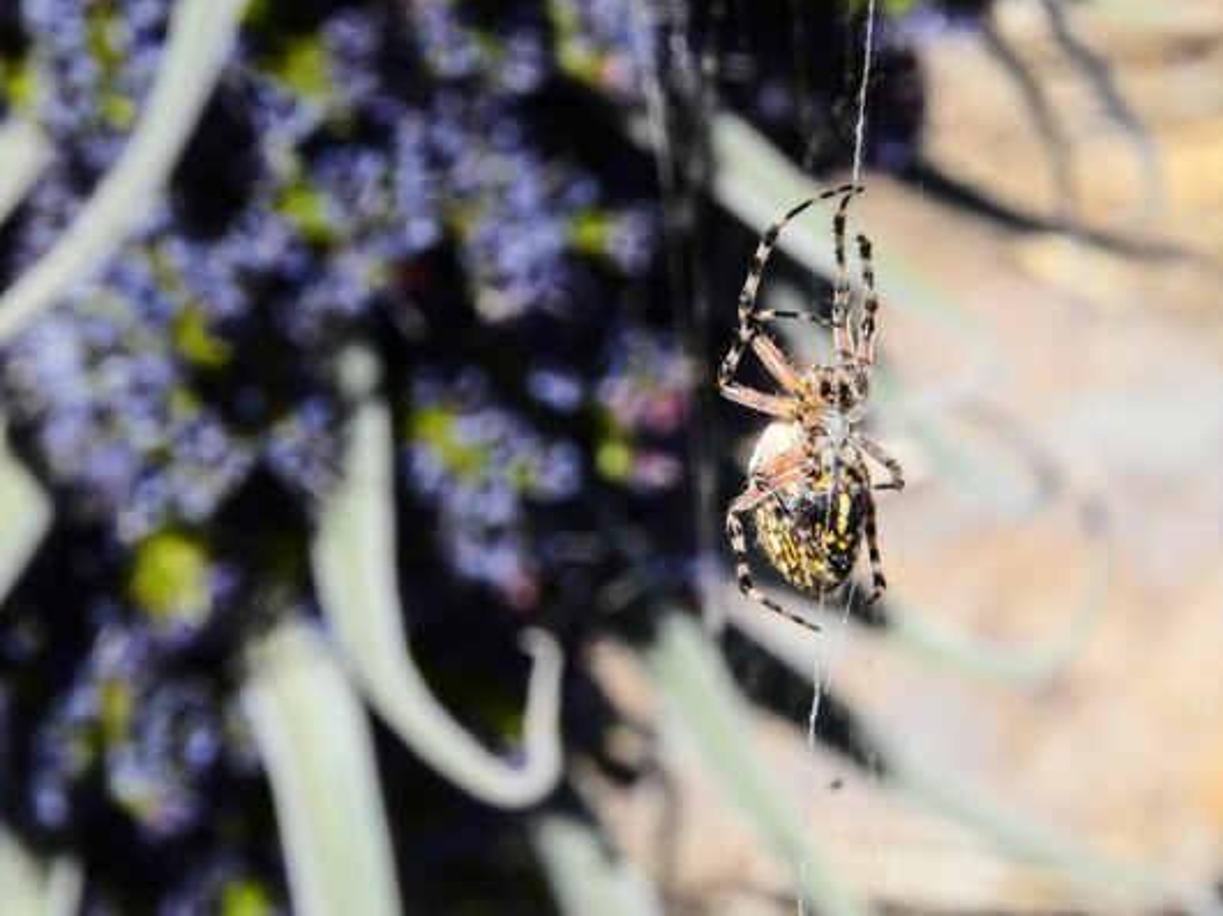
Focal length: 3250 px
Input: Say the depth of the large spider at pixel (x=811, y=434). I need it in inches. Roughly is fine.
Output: 14in
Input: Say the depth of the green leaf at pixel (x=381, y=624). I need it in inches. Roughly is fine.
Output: 16in
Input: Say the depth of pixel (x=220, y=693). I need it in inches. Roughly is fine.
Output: 17in
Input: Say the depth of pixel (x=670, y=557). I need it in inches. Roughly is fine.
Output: 17in
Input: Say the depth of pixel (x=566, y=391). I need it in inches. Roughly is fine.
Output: 16in
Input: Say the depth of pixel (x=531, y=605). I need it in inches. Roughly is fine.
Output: 17in
